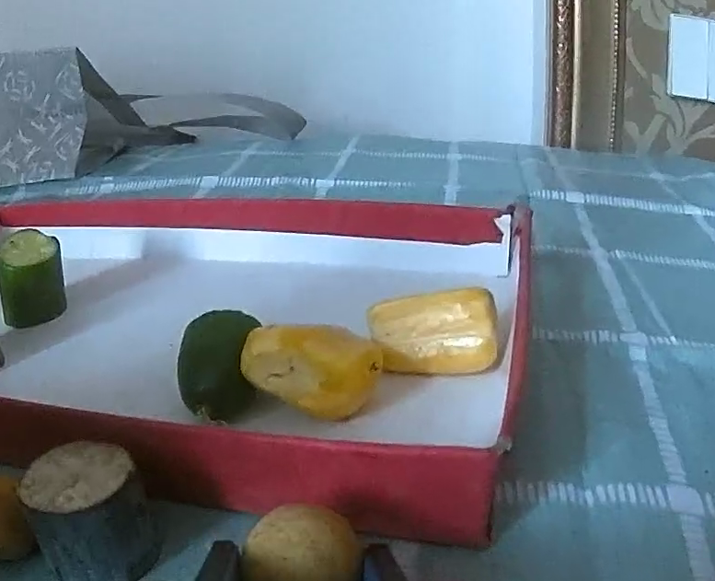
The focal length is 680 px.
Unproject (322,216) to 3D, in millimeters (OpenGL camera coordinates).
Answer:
(-18, 38, -355)

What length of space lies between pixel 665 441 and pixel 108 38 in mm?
817

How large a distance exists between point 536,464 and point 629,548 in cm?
4.5

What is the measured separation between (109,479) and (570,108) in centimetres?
63.9

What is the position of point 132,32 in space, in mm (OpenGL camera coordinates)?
(-277, 337, -803)

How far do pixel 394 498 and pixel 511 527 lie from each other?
0.040 metres

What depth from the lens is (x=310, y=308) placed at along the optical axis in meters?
0.313

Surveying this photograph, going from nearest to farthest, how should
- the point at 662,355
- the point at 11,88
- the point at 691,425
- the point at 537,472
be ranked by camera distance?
the point at 537,472, the point at 691,425, the point at 662,355, the point at 11,88

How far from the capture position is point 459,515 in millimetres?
173

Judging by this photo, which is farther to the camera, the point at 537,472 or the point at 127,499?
the point at 537,472

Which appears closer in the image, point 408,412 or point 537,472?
point 537,472

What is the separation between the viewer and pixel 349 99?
0.810 meters

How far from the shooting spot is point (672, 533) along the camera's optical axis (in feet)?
0.598

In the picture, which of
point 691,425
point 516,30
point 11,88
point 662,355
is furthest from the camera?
point 516,30

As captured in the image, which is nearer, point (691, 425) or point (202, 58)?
point (691, 425)

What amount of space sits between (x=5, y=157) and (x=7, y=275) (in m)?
0.309

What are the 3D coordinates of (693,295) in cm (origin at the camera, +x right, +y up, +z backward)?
(17.9, 0.3, -33.7)

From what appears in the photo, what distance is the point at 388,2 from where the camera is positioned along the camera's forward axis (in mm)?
759

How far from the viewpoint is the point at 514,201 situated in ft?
1.536

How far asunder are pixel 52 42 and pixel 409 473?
0.858m

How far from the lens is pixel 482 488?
0.553ft

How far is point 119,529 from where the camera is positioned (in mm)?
161

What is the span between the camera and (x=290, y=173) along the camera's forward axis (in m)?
0.537
